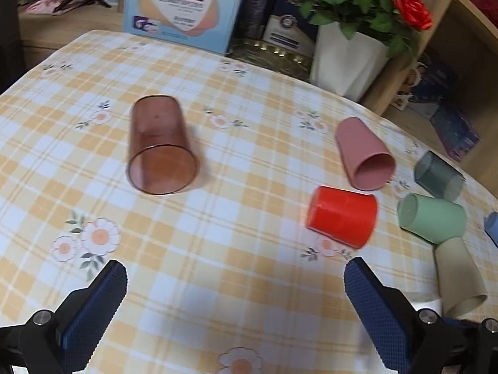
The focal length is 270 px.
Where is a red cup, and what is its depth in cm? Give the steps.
Location: (344, 215)
Opposite edges: (336, 241), (347, 190)
Size in the image = sqrt((347 - 336)^2 + (241 - 190)^2) = 52 px
Physical size: about 5.5 cm
Depth = focal length * physical size / size in the image = 270 * 5.5 / 52 = 28.6 cm
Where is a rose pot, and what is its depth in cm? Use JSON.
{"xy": [346, 66], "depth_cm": 46.7}
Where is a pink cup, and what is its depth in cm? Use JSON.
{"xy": [356, 150], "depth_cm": 34.5}
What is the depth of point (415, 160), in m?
0.480
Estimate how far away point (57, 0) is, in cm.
61.9
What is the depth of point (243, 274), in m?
0.246
